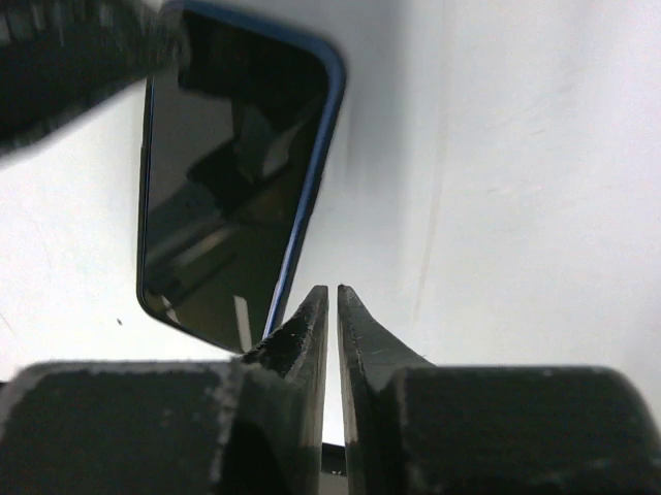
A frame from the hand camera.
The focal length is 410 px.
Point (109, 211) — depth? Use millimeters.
201
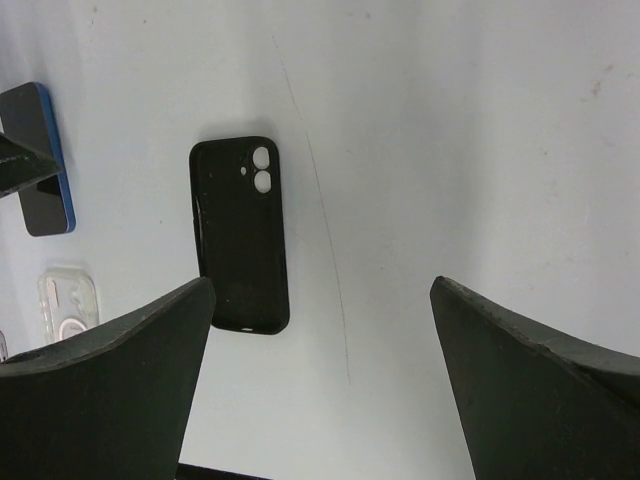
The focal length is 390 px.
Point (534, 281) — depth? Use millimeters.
233
